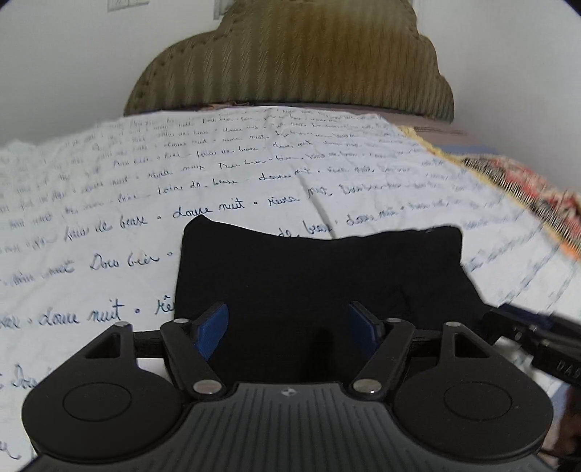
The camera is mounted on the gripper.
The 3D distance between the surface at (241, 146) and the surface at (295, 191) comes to 20 cm.
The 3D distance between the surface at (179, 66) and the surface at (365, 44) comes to 92 cm.
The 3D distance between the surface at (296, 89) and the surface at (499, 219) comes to 104 cm.
